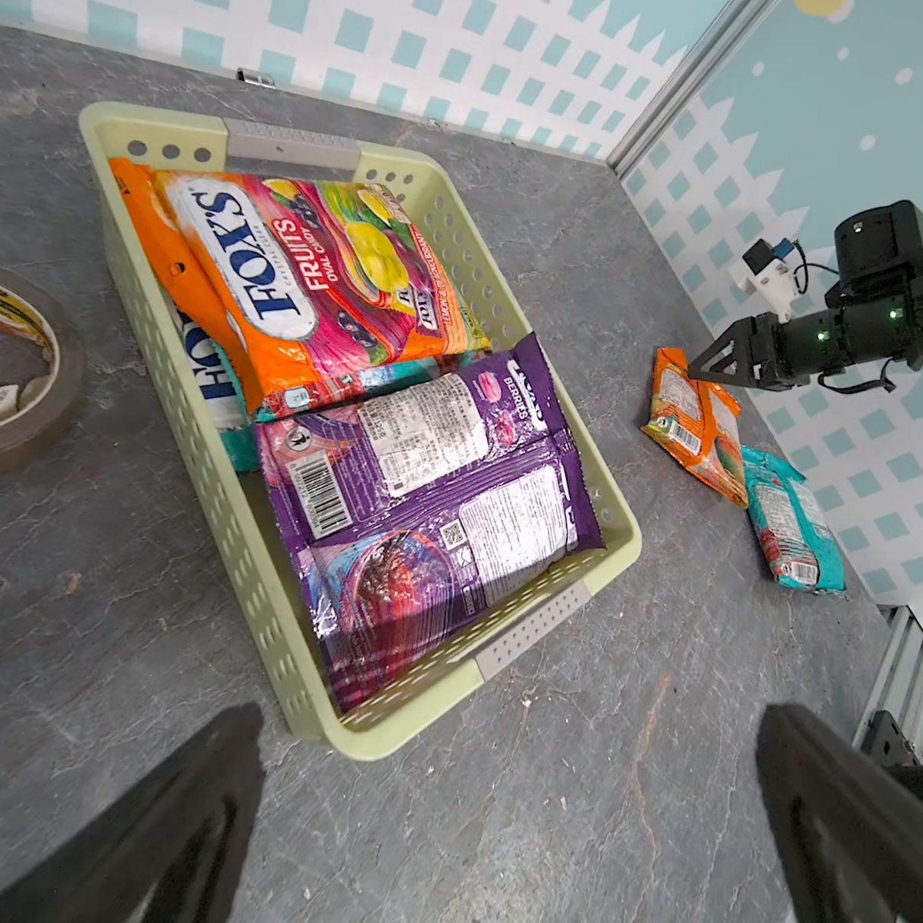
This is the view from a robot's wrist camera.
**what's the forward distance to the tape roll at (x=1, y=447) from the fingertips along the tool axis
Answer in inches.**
Approx. 5.1 in

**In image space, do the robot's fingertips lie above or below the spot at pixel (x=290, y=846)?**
Above

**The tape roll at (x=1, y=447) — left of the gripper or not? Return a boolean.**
True

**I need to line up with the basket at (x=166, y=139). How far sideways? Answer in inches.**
Left by 6.6 in

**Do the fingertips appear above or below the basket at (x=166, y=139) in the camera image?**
Below

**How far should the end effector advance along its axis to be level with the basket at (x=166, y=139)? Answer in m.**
Approx. 0.232 m

